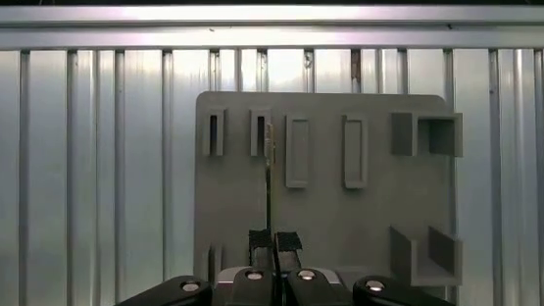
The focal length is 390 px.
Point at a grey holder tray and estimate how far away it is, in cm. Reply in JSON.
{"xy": [363, 190], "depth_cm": 31.7}
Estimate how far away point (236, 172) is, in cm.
31.7
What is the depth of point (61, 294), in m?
0.320
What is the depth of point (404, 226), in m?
0.317
